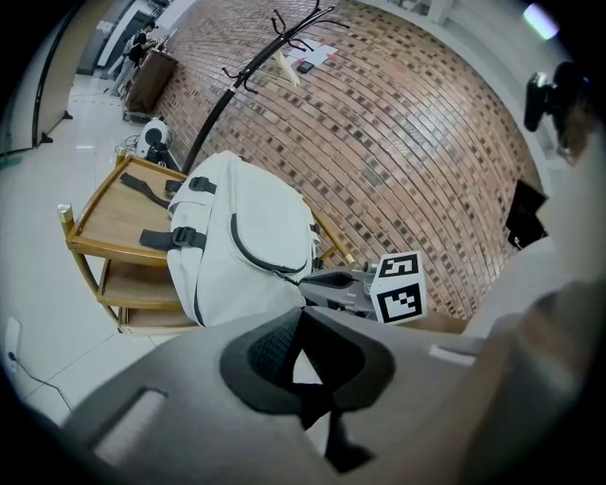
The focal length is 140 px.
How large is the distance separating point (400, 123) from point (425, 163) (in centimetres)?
26.1

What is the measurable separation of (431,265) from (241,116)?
5.315 ft

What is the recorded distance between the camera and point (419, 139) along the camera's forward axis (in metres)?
0.559

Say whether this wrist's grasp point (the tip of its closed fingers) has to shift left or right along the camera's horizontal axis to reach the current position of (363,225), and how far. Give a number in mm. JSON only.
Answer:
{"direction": "right", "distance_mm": 341}

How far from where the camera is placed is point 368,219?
0.766 m

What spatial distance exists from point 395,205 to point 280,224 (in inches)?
26.88

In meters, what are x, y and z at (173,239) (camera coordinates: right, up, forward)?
(-0.203, 0.000, 0.182)

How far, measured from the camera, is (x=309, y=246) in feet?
1.373

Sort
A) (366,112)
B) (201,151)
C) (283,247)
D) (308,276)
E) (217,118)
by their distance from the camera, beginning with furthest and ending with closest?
(201,151), (366,112), (217,118), (283,247), (308,276)

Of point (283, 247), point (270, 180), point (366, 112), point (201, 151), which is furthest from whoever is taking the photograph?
point (201, 151)

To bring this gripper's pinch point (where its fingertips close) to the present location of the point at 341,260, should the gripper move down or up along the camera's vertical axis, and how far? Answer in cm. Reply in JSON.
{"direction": "down", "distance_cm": 8.4}

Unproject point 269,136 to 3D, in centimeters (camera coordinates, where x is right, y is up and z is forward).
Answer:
(-21.1, 65.5, 79.1)

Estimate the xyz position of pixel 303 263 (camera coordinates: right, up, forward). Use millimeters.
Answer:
(3, -65, 370)

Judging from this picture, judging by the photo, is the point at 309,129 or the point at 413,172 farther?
the point at 309,129

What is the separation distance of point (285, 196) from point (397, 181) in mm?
649

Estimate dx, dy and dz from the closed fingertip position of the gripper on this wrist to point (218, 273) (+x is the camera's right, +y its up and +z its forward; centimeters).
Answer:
(-15.3, -0.6, 11.3)

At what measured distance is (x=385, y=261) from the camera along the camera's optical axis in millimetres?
193

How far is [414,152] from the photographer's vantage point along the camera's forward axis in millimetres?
592

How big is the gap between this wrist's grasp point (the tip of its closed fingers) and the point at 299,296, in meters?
0.318

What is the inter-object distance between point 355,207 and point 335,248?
0.369m

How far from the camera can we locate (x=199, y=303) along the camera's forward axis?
0.200 metres

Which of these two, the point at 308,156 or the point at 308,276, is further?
the point at 308,156

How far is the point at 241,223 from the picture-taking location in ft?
0.872

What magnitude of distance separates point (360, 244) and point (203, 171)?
0.812 metres

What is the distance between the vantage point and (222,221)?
0.803ft

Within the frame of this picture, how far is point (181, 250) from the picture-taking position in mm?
190
